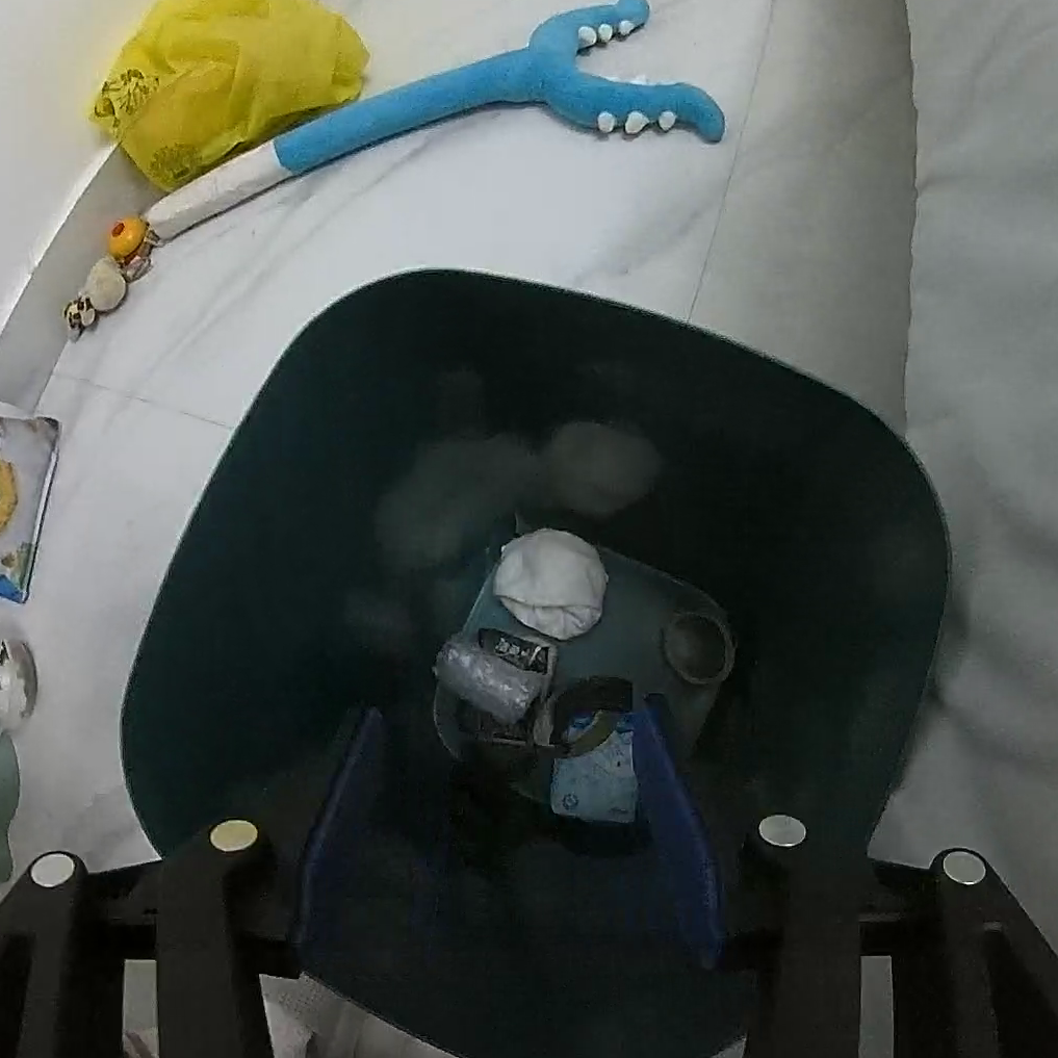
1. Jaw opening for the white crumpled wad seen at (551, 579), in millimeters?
75 millimeters
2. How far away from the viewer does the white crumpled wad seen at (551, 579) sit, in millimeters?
Estimated at 419 millimeters.
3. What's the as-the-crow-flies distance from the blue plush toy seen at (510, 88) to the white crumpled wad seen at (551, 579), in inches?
Roughly 20.2 inches.
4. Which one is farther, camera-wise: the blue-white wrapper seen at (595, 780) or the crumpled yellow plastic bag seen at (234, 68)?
That's the crumpled yellow plastic bag.
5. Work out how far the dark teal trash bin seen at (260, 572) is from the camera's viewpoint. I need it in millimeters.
230 millimeters, roughly.
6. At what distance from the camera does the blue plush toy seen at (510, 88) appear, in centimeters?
It's about 54.3 centimeters away.
